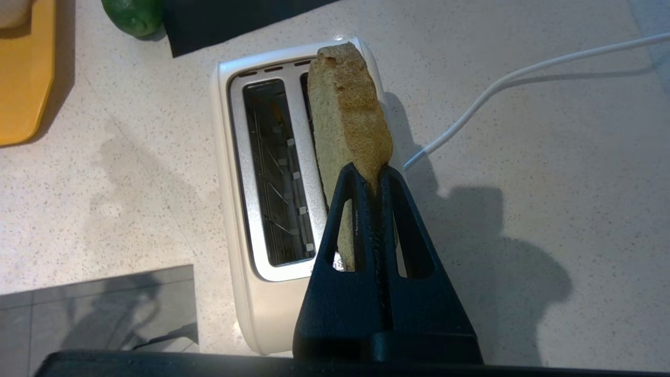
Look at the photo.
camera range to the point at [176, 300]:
36.2 centimeters
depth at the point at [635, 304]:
35.6 centimeters
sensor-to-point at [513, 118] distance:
40.4 centimeters
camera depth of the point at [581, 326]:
35.2 centimeters
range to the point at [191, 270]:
36.9 centimeters
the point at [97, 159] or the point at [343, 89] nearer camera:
the point at [343, 89]
